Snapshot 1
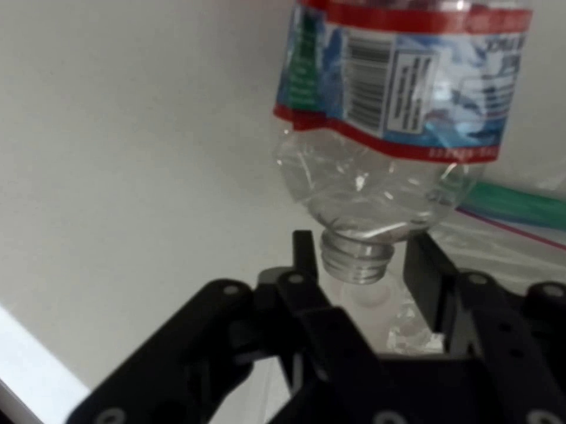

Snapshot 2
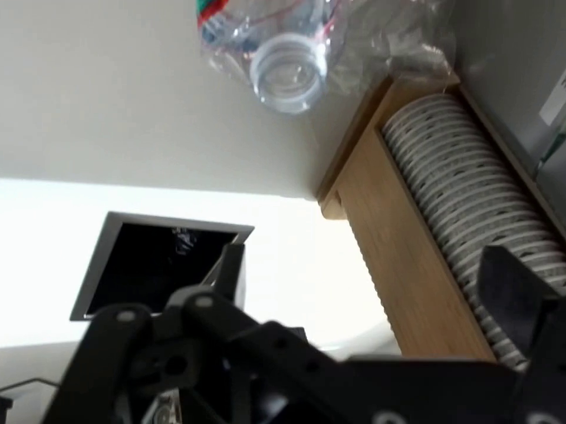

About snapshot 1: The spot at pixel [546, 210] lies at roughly 172 mm from the camera.
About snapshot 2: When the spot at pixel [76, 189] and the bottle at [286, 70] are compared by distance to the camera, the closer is the bottle at [286, 70].
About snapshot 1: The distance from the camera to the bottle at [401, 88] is 110 mm.
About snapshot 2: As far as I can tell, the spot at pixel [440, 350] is 357 mm from the camera.
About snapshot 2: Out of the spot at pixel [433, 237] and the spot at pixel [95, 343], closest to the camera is the spot at pixel [95, 343].
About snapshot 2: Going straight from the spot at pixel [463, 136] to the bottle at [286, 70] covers 265 mm.
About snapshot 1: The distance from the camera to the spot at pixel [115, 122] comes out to 191 mm.
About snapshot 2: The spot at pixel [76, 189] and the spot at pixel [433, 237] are 353 mm apart.
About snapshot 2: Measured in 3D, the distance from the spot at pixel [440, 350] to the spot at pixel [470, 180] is 144 mm.
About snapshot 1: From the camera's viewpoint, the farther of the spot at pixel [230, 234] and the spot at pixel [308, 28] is the spot at pixel [230, 234].
